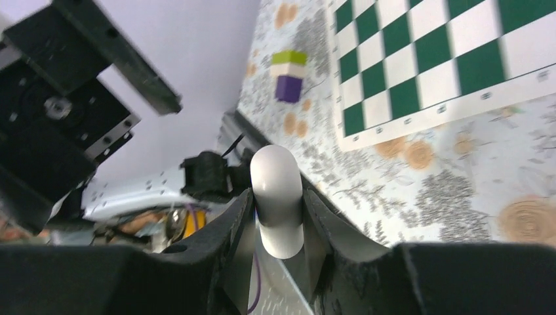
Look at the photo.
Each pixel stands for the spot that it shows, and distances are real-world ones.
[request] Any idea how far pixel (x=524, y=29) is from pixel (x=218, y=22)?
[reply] From pixel (x=524, y=29) to pixel (x=218, y=22) it is 0.638 metres.
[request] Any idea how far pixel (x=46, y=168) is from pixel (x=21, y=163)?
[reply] From pixel (x=46, y=168) to pixel (x=21, y=163) it is 0.014 metres.
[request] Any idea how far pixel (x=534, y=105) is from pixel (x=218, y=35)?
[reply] From pixel (x=534, y=105) to pixel (x=218, y=35) it is 0.669 metres.
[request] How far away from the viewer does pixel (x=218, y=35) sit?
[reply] The distance from the camera to pixel (x=218, y=35) is 0.710 metres.
